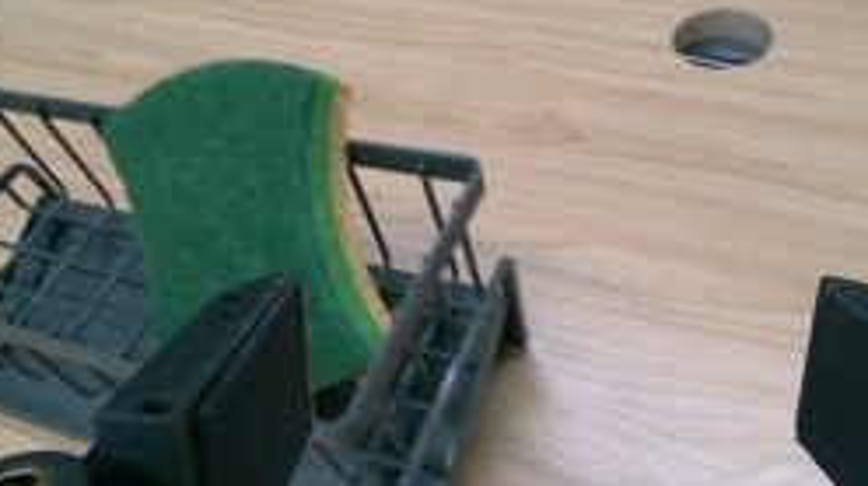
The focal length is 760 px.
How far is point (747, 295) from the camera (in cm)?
30.0
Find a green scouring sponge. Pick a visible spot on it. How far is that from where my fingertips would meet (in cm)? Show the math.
Where the fingertips would meet: pixel (552, 341), depth ≈ 11.2 cm
Green scouring sponge: pixel (229, 138), depth ≈ 21.6 cm
Ahead = object depth − fingertip depth = 21.6 − 11.2 = 10.4 cm
Right of the fingertips ≈ -8.4 cm
Down from the fingertips ≈ -5.2 cm
Distance = √(ahead² + right² + down²) = √(10.4² + (-8.4)² + (-5.2)²) = 14.3 cm
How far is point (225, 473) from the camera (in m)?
0.073
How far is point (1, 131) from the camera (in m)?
0.449
